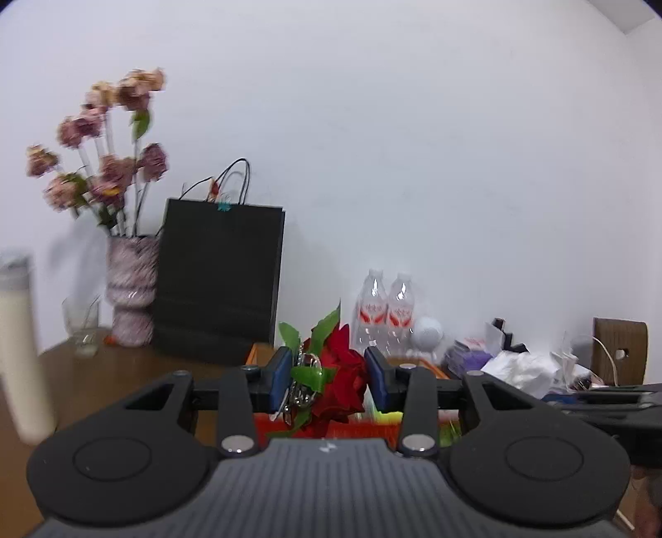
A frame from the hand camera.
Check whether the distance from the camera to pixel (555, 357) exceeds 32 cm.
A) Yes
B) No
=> A)
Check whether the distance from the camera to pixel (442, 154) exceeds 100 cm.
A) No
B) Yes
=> A)
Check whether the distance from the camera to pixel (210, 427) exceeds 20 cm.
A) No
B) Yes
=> B)
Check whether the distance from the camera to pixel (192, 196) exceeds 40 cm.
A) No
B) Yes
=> B)
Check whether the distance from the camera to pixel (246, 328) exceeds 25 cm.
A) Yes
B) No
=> A)
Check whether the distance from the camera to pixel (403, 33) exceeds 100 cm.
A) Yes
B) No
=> B)
